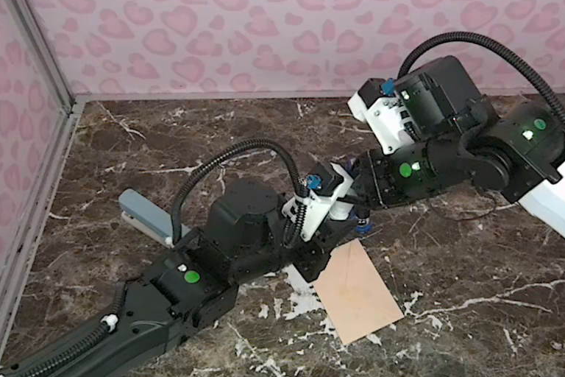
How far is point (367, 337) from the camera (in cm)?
88.8
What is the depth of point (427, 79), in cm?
52.5
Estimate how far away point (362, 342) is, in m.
0.878
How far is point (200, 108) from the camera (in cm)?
121.0
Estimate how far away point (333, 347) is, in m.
0.877
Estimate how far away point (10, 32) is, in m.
1.073
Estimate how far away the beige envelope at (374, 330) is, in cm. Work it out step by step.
Endpoints: (343, 344), (404, 316)
True span ~ 11.0 cm
Span in pixels = sqrt((404 - 343)**2 + (344 - 316)**2) = 67 px
Focal length ~ 550 px
Distance from the camera = focal length * true span / span in pixels = 550 * 11.0 / 67 = 90.3 cm
